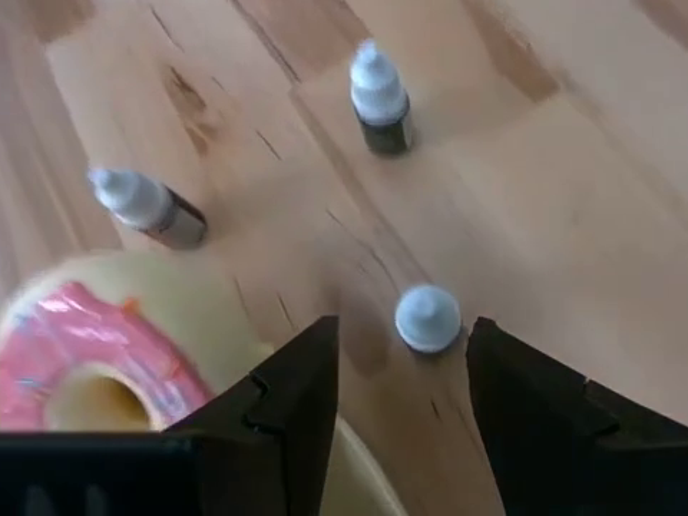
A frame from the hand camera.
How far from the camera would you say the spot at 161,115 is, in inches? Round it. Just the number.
8

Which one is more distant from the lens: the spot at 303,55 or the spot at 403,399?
spot at 303,55

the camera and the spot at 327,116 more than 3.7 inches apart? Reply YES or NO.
YES.

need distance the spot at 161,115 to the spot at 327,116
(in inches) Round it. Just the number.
3

